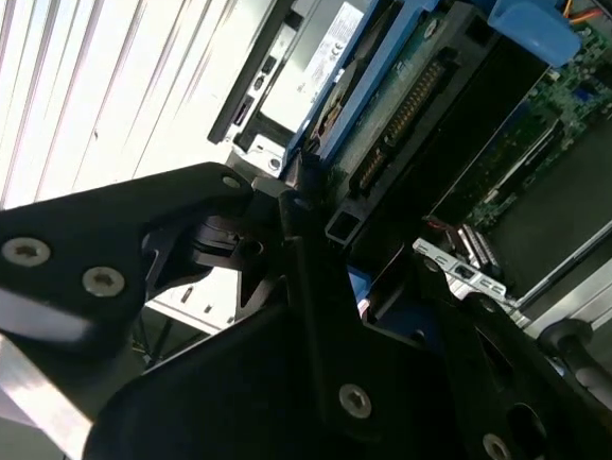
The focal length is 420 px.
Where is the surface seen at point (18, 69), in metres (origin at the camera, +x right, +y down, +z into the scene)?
(-0.331, -0.185, 0.484)

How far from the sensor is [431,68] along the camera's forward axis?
10.5cm

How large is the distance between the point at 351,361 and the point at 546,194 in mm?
483

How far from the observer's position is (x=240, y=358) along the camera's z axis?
7.0 centimetres

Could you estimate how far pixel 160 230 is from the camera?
0.090 meters

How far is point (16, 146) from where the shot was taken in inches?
21.15

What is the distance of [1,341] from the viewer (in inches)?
2.52

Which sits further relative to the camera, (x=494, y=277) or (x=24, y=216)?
(x=494, y=277)

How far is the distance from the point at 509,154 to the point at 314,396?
0.440 meters

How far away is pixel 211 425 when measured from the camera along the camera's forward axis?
5.9 cm

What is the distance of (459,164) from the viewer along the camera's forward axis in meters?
0.113

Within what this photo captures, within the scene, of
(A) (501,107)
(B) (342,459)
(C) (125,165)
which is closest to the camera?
(B) (342,459)

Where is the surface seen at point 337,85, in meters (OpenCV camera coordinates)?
(0.015, -0.069, 0.199)

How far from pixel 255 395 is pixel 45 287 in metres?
0.036

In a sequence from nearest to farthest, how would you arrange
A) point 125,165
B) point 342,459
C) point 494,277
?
point 342,459, point 494,277, point 125,165

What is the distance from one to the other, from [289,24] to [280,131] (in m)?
0.080

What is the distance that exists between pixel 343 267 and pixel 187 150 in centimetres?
47.2

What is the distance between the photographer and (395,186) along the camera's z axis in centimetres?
11.7

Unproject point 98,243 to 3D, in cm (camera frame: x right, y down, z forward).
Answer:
(-3.7, 0.2, 7.5)

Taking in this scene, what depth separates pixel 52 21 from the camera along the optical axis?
0.454m

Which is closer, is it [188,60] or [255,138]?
[255,138]

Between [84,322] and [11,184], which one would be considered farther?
[11,184]

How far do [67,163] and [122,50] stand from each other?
0.173 m
